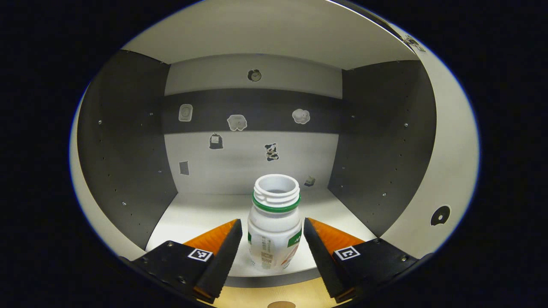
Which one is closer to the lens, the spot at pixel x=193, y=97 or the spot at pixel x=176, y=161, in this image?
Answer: The spot at pixel x=193, y=97.
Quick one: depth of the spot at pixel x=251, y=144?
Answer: Around 33.8 cm.
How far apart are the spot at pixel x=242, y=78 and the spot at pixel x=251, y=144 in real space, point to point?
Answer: Around 19.3 cm.
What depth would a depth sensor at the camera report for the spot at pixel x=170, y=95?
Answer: Around 25.0 cm.
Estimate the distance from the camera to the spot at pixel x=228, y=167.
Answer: Around 34.6 cm.
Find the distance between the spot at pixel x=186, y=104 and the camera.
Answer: Around 27.1 cm.
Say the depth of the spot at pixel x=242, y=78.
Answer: Around 27.9 cm.
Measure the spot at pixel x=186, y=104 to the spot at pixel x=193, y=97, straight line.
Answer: Around 2.5 cm.
